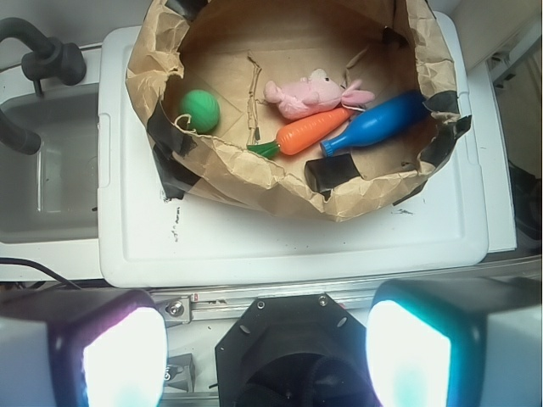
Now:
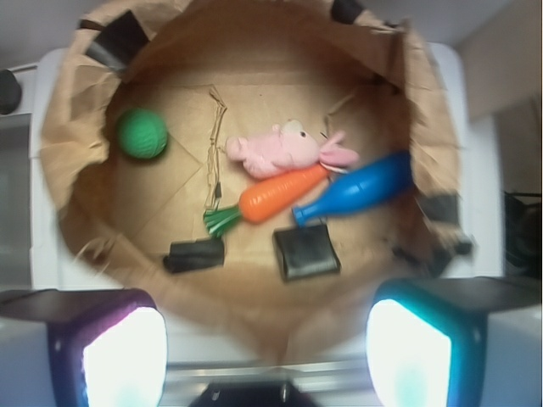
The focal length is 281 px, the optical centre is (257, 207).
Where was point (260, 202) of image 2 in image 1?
[294, 135]
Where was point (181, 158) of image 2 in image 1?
[226, 108]
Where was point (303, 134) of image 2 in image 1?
[327, 79]
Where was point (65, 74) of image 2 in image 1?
[152, 18]
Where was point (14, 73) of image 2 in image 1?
[81, 50]
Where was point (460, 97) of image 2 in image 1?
[457, 53]
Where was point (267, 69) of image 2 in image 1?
[293, 37]
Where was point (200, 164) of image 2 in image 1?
[241, 113]
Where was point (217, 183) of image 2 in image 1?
[256, 127]
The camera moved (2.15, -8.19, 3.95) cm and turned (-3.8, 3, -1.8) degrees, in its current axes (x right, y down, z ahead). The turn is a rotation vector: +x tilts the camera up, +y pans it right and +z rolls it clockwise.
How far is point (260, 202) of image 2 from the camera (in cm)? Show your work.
In image 1: (294, 135)
Lens distortion: small
Corrected for the turn = (294, 135) rotated by (3.8, -3, 1.8) degrees = (282, 116)
Disparity in y = 116 - 202 = -86 px
Pixels from centre = 116 - 207 = -91 px
Depth = (focal length × move down - pixels from centre × move ahead) / disparity = (281 × (-8.19) - (-91) × 3.95) / (-86) = (-2301.39 - (-359.45)) / (-86) = -1941.94 / (-86) = 22.6 cm
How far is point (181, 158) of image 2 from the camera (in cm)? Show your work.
In image 1: (226, 108)
Lens distortion: small
Corrected for the turn = (226, 108) rotated by (3.8, -3, 1.8) degrees = (214, 85)
Disparity in y = 85 - 158 = -73 px
Pixels from centre = 85 - 207 = -122 px
Depth = (focal length × move down - pixels from centre × move ahead) / disparity = (281 × (-8.19) - (-122) × 3.95) / (-73) = (-2301.39 - (-481.9)) / (-73) = -1819.49 / (-73) = 24.9 cm
